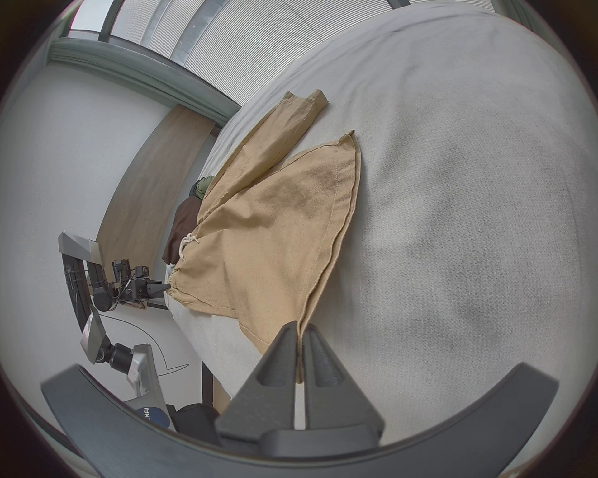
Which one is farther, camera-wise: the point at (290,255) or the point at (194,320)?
the point at (194,320)
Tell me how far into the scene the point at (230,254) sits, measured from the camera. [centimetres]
approximately 24.0 cm
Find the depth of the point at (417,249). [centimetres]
approximately 10.0 cm
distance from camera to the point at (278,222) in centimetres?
approximately 19.6 cm
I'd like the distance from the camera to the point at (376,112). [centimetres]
approximately 15.5 cm
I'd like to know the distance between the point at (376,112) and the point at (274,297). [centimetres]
approximately 24.9 cm
